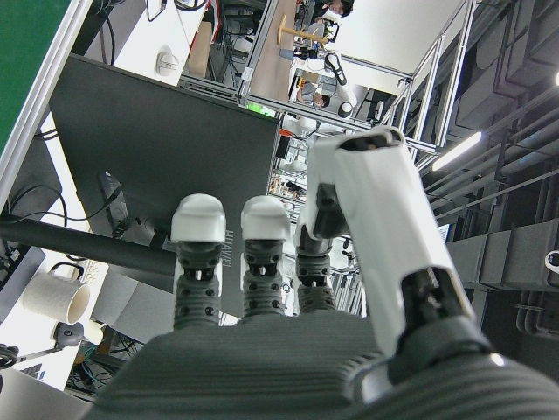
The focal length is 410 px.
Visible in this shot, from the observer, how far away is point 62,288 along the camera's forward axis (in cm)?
77.9

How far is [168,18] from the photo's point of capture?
1.05 m

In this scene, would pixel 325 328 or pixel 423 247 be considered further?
pixel 325 328

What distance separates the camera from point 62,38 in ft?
0.88

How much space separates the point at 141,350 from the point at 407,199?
94 mm

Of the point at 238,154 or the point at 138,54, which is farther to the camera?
the point at 138,54

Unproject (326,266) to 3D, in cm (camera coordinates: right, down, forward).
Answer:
(2.1, 2.5, 19.0)

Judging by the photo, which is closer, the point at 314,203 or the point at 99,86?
the point at 314,203

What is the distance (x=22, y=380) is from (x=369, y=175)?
0.86 m

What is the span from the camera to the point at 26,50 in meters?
0.24

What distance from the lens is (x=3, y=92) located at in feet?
0.77

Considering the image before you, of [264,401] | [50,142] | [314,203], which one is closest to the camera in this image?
[264,401]

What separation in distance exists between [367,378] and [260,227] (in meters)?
0.11

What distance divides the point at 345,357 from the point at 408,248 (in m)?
0.03

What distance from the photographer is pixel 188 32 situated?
120.6 cm

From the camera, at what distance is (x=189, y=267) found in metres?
0.19

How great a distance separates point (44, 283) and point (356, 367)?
0.83 meters

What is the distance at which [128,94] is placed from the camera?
0.50 metres

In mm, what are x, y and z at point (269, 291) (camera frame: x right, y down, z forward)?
(-5, 38, 196)

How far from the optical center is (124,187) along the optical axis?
62.3cm

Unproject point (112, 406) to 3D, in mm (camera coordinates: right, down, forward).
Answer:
(-38, 44, 92)

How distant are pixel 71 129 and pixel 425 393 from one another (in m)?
0.60

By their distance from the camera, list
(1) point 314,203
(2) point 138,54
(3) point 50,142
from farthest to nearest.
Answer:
(2) point 138,54, (3) point 50,142, (1) point 314,203
